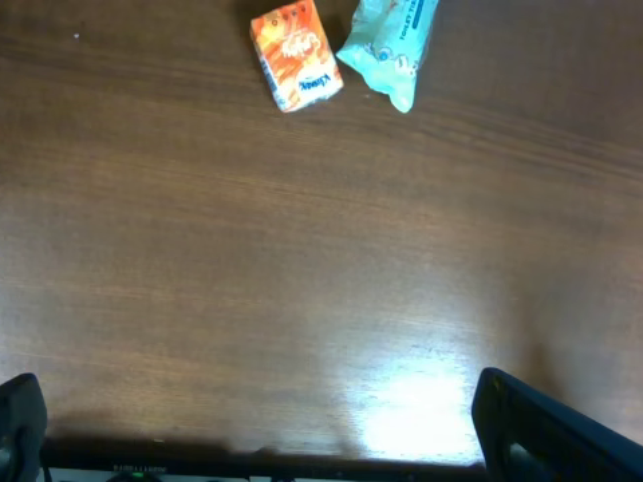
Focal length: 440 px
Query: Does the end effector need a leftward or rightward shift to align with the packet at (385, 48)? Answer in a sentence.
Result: For the packet at (385, 48), it's right.
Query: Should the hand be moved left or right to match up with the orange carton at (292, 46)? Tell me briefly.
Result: My answer: right.
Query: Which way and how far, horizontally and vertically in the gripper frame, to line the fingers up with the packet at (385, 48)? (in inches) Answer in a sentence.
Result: Go 3.8 inches right and 2.3 inches up.
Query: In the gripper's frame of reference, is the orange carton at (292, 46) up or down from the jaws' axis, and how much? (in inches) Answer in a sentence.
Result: That's 2.4 inches up, gripper frame.
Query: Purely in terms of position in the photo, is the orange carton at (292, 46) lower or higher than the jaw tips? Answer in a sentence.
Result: The orange carton at (292, 46) is higher in the photo.
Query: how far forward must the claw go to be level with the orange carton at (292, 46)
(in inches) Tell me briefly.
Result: Roughly 12.0 inches.
